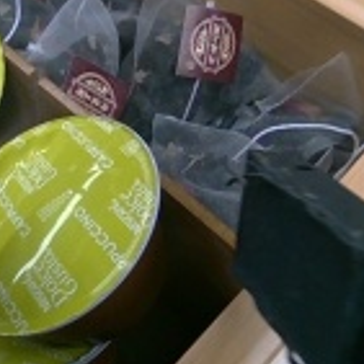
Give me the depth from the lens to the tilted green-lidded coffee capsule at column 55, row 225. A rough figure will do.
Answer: 11 cm.
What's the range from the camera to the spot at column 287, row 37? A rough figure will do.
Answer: 17 cm.
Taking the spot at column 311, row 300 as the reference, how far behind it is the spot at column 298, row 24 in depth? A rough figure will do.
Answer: 8 cm.
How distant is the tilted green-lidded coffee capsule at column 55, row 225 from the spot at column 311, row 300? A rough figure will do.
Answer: 5 cm.
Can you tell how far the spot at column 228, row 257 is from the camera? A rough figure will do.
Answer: 13 cm.
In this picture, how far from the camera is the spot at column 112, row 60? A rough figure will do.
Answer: 16 cm.
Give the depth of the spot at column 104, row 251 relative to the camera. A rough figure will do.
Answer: 10 cm.
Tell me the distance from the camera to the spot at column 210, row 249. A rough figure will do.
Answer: 13 cm.
